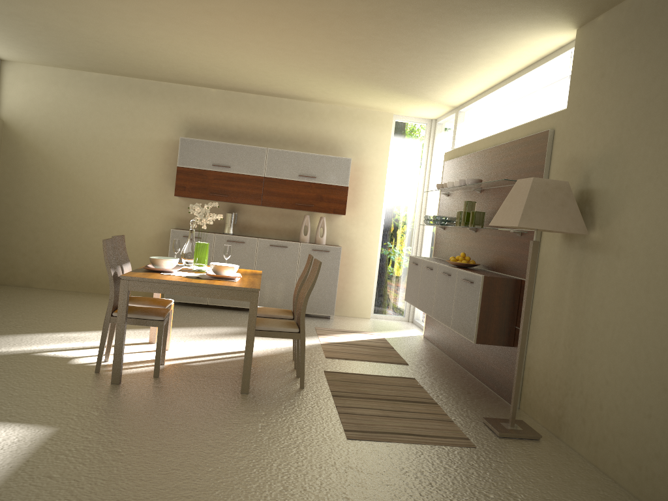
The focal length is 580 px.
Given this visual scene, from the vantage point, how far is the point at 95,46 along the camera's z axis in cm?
646

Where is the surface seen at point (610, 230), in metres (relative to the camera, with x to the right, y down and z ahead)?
(1.77, -0.13, 3.70)

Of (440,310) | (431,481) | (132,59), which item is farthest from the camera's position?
(132,59)

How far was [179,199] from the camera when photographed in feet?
26.4

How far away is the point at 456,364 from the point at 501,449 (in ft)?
7.71

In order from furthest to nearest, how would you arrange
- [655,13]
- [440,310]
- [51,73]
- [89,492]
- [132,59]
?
[51,73], [132,59], [440,310], [655,13], [89,492]

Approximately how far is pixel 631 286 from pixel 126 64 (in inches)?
246

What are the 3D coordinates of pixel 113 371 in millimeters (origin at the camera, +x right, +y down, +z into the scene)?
(-1589, 873, 4174)

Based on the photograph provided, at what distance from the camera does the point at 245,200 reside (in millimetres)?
7803

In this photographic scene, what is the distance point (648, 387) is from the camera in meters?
3.20

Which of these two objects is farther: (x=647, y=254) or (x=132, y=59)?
(x=132, y=59)

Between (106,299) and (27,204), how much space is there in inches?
66.8

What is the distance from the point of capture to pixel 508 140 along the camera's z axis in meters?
5.48

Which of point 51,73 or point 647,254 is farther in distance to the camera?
point 51,73

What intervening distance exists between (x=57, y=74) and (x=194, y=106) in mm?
1838

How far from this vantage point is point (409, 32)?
487 cm

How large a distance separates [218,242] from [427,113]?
134 inches

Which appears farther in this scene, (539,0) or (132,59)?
(132,59)

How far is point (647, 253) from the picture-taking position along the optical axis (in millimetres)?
3323

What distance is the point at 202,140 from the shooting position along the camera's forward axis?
769 cm

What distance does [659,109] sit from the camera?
3.35 m

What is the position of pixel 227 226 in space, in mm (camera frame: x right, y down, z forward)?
(-1458, -334, 7907)

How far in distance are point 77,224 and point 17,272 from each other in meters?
1.03
